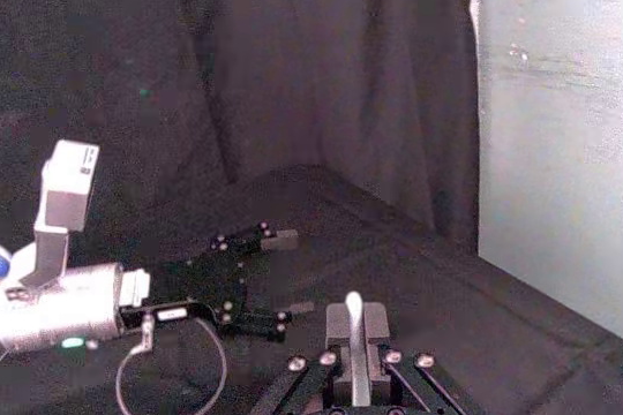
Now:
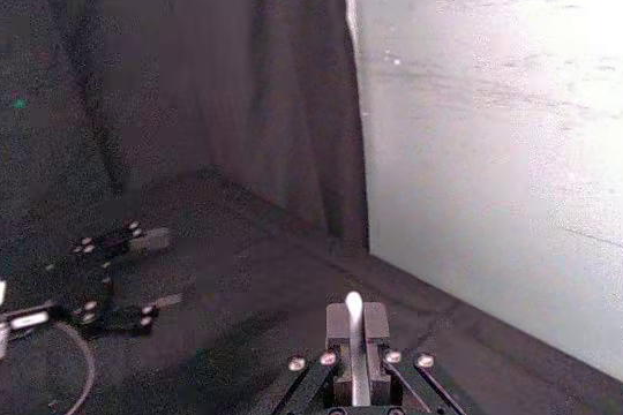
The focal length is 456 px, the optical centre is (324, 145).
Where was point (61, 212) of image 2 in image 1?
[182, 199]
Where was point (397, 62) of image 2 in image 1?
[524, 57]
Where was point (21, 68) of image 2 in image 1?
[153, 62]
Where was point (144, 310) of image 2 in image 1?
[280, 316]
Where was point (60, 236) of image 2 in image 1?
[182, 223]
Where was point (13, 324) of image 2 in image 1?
[158, 316]
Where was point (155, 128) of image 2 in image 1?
[269, 121]
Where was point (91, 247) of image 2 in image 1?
[226, 244]
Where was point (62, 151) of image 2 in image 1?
[185, 141]
